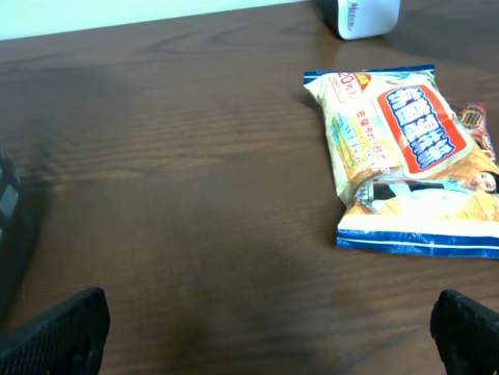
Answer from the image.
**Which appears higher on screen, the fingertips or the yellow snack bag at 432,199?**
In the photo, the yellow snack bag at 432,199 appears higher than the fingertips.

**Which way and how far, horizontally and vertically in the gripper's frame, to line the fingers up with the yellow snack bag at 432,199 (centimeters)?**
It's 10.3 centimeters right and 2.6 centimeters down.

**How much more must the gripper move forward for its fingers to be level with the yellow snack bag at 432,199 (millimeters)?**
114 millimeters from the fingertips.

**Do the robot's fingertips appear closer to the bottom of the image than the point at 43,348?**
No.

